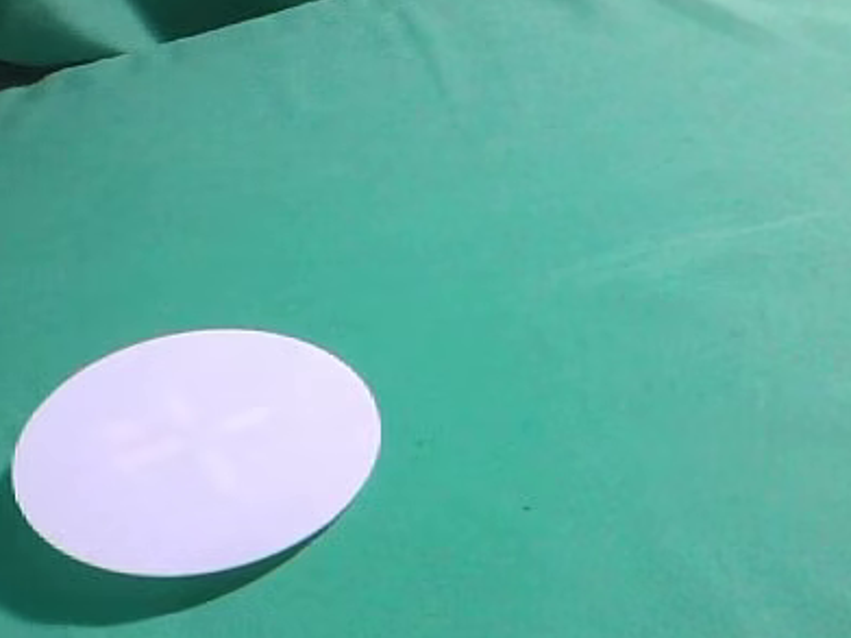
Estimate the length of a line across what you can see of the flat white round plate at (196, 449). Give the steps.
Physical span ~ 12.0 cm
Edges: (14, 452), (379, 452)
Span in pixels = 379 - 14 = 365 px
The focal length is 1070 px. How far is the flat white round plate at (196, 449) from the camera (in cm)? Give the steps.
Distance from the camera = focal length * physical span / span in pixels = 1070 * 12.0 / 365 = 35.2 cm
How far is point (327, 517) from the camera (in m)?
0.313
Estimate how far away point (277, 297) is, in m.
0.416
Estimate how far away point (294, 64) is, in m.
0.593
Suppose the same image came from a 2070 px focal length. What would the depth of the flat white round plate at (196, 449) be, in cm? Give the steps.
Distance from the camera = focal length * physical span / span in pixels = 2070 * 12.0 / 365 = 68.1 cm
